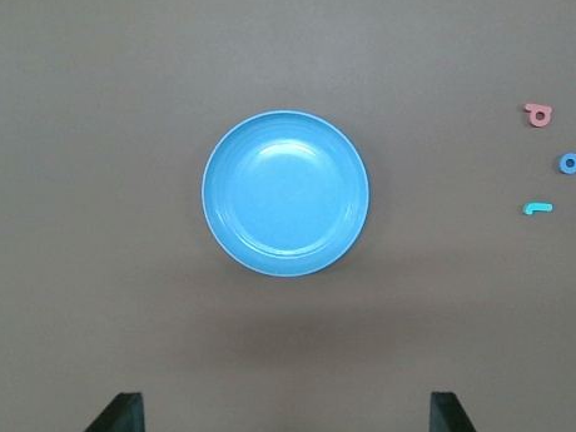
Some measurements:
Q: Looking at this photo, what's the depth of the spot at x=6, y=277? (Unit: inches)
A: 25 inches.
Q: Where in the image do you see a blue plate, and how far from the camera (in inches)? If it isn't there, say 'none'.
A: x=286, y=194, 23 inches
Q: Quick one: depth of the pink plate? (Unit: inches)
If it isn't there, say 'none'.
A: none
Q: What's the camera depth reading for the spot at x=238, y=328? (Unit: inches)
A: 25 inches.
